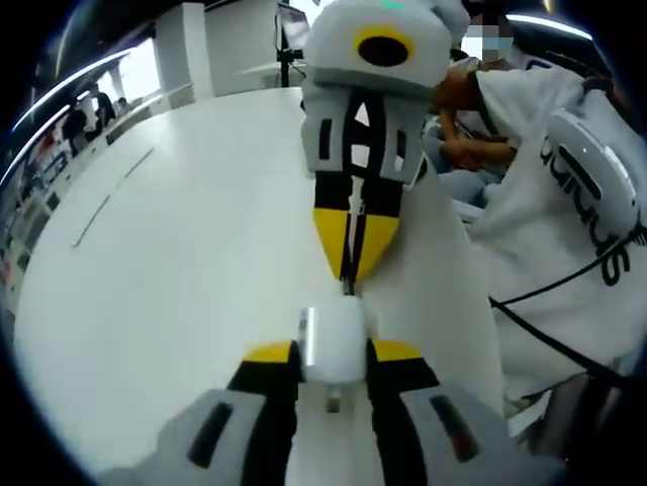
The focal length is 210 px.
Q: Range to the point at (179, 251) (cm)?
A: 16.9
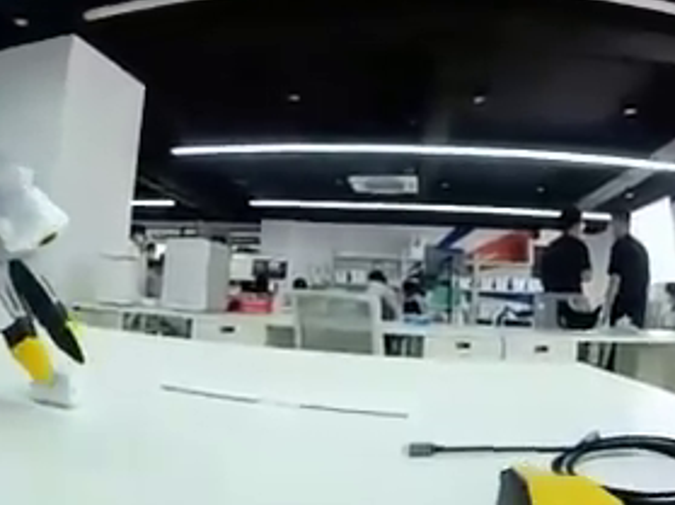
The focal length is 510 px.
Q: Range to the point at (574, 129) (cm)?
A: 473.8
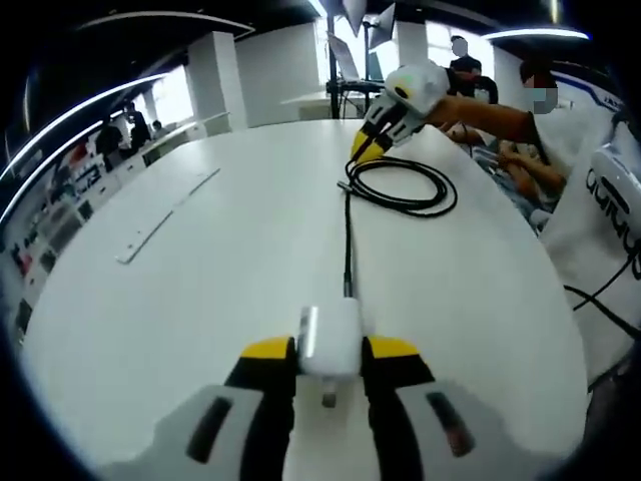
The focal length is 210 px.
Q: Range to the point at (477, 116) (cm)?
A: 25.5
